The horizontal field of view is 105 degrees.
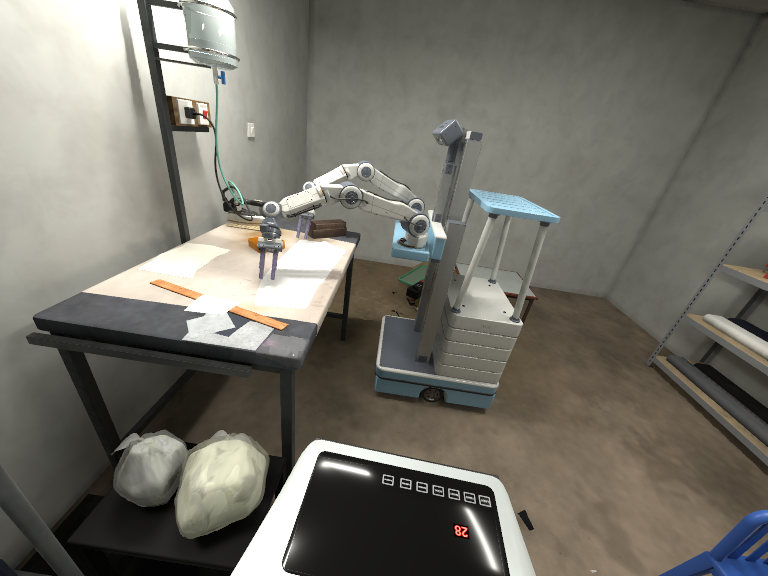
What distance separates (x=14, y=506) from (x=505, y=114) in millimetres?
3464

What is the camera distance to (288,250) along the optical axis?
1.396 metres

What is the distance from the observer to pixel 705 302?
7.937ft

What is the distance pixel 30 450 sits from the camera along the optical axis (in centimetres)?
90.9

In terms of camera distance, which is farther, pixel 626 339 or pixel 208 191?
pixel 626 339

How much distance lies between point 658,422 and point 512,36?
3.105m

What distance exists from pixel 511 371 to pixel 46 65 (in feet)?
8.276

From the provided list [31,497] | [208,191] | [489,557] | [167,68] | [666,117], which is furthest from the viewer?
[666,117]

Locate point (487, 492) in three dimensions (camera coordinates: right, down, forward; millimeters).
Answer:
(195, 385, 555)

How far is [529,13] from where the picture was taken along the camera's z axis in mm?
2426

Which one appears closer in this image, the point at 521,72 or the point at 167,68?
the point at 167,68

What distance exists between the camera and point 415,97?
2.743m

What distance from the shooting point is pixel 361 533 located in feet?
1.546

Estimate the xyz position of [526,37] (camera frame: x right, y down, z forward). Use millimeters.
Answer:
(1204, -2116, 2495)

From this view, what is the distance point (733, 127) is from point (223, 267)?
390.9cm

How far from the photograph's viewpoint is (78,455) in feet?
3.507

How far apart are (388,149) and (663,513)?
3155 mm

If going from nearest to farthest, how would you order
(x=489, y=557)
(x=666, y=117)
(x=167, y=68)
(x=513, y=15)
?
1. (x=489, y=557)
2. (x=167, y=68)
3. (x=513, y=15)
4. (x=666, y=117)

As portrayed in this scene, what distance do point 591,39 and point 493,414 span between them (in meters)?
3.116

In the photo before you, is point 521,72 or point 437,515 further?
point 521,72

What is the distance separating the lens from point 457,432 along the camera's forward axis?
1579mm

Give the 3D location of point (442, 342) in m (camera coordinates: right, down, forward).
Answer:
(0.310, 0.289, 1.566)

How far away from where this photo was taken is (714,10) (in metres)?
2.342
